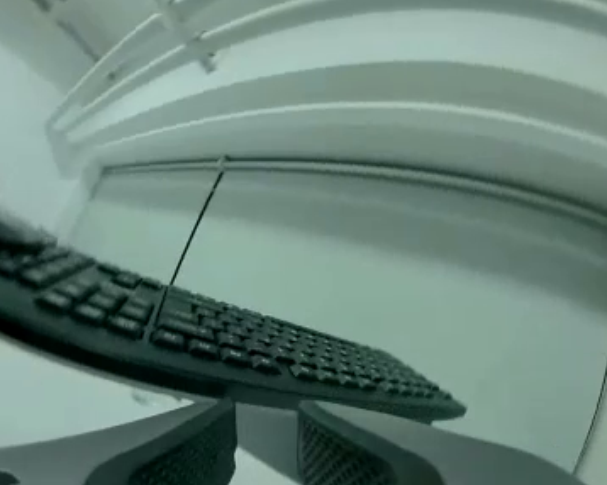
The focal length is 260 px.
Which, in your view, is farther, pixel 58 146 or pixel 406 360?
pixel 58 146

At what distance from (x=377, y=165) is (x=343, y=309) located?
2.034 ft

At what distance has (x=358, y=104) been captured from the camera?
100.1 cm

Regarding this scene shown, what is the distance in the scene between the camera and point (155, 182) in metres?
1.737

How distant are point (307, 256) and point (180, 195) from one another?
1009 millimetres

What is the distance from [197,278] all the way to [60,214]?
2.129m

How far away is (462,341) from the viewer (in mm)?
735

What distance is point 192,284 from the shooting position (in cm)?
119.0

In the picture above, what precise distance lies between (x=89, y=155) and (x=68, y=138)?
64.0cm

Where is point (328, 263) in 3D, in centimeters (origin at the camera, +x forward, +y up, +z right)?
(100.0, -8.1, 9.6)

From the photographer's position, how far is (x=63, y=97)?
7.330 ft

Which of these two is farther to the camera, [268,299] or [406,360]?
[268,299]

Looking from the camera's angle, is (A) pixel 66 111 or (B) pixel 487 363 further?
(A) pixel 66 111

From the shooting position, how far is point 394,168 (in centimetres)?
105.5

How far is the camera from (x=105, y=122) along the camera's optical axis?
1.887 metres

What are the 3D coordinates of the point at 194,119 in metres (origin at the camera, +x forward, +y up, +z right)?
(1.496, 0.807, -0.671)

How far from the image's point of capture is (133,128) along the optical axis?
5.758 feet

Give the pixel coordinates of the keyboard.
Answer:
(206, 328)
